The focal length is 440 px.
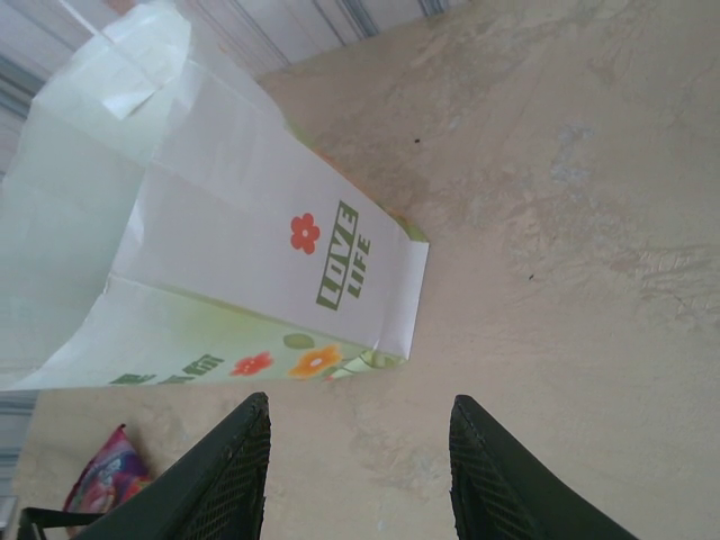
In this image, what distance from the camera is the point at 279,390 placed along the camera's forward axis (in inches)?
17.39

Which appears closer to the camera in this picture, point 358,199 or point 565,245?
point 358,199

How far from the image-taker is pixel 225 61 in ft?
0.771

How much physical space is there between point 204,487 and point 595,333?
0.322 meters

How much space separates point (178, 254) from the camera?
0.692 feet

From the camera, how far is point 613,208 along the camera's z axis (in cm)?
34.0

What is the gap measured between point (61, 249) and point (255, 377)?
165 millimetres

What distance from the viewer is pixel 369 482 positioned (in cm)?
36.7

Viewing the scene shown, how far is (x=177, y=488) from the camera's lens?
0.201ft

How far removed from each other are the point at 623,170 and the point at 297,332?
0.920ft

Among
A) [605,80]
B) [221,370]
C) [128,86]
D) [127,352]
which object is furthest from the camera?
[605,80]

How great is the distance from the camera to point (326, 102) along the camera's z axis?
1.789 feet

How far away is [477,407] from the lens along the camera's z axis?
87 millimetres

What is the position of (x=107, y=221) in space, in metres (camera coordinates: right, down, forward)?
(-0.194, -0.036, 0.341)

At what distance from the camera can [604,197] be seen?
34.5 cm

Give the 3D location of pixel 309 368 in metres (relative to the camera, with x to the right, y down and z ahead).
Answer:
(-0.035, 0.074, 0.325)

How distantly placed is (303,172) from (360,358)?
154mm

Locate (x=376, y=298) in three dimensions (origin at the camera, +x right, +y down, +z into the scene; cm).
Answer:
(1.5, 2.4, 34.6)

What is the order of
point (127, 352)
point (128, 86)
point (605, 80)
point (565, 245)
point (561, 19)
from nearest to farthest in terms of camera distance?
point (127, 352)
point (128, 86)
point (565, 245)
point (605, 80)
point (561, 19)

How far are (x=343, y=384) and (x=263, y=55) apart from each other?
1.484 feet

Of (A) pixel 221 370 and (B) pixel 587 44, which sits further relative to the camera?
(B) pixel 587 44

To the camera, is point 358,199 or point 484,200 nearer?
point 358,199
